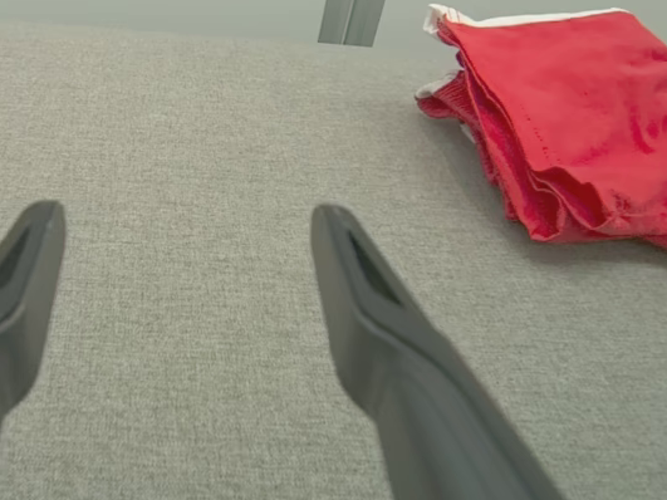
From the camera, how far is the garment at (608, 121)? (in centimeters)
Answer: Somewhere near 34.2 centimeters.
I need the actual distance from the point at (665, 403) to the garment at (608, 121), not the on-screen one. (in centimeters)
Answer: Just about 14.3 centimeters.
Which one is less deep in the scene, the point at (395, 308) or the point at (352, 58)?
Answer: It's the point at (395, 308).
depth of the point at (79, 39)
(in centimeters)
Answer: It's roughly 42.1 centimeters from the lens.
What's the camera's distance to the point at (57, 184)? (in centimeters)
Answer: That's 27.6 centimeters.
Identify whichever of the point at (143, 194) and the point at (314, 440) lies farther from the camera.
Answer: The point at (143, 194) is the more distant one.
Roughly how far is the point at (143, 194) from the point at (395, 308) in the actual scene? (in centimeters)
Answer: Roughly 22.2 centimeters in a straight line.
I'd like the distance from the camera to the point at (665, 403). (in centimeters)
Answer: I'd estimate 27.1 centimeters.
